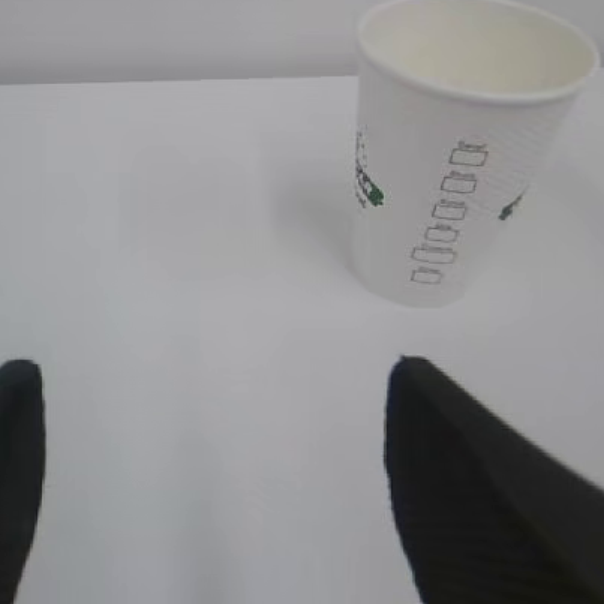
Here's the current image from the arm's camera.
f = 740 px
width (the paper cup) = 2.9 inches
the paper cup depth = 9.7 inches
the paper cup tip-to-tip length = 5.0 inches
